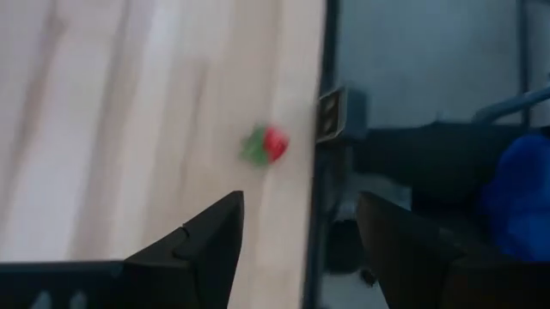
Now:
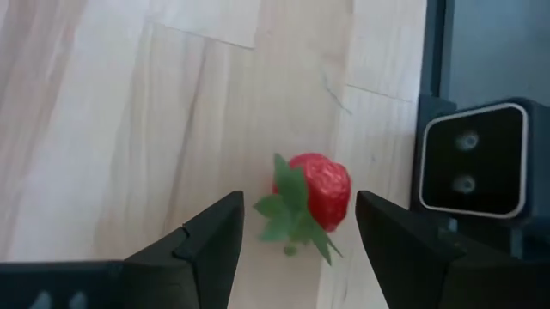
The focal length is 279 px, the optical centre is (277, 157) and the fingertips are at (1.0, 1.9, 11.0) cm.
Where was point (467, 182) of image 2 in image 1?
[329, 123]
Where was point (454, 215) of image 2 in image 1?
[325, 142]
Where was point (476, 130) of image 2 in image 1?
[333, 98]
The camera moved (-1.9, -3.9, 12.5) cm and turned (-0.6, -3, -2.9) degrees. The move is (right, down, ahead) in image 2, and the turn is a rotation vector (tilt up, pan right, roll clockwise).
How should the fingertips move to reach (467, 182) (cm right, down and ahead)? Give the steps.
Match in image 1: (329, 123)
Lens distortion: small
With the camera's turn undone = (329, 123) rotated by (0.6, 3, 2.9) degrees = (346, 123)
Disparity in x = 346 − 467 = -121 px
Pixels from centre = 346 − 277 = 69 px
Depth = (focal length × move right − pixels from centre × move ahead) / disparity = (279 × (-1.9) − 69 × 12.5) / (-121) = (-530.1 − 862.5) / (-121) = -1392.6 / (-121) = 11.5 cm
Right of the camera ≈ 8.0 cm
Down from the camera ≈ 1.0 cm
Offset = (right, down, depth) − fingertips = (8.0, 1.0, 11.5) − (1.0, 1.9, 11.0) = (7.0, -0.9, 0.5) cm
Between the fingers? no
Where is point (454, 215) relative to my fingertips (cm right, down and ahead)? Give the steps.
Match in image 1: (325, 142)
Lens distortion: small
With the camera's turn undone = (325, 142) rotated by (0.6, 3, 2.9) degrees = (341, 142)
Disparity in x = 341 − 454 = -113 px
Pixels from centre = 341 − 277 = 64 px
Depth = (focal length × move right − pixels from centre × move ahead) / disparity = (279 × (-1.9) − 64 × 12.5) / (-113) = (-530.1 − 800) / (-113) = -1330.1 / (-113) = 11.8 cm
Right of the camera = (x − centre x) × depth / focal length = (454 − 277) × 11.8 / 279 = 7.5 cm
Down from the camera = (y − centre y) × depth / focal length = (215 − 157) × 11.8 / 279 = 2.5 cm
Offset = (right, down, depth) − fingertips = (7.5, 2.5, 11.8) − (1.0, 1.9, 11.0) = (6.5, 0.6, 0.8) cm
Between the fingers? no
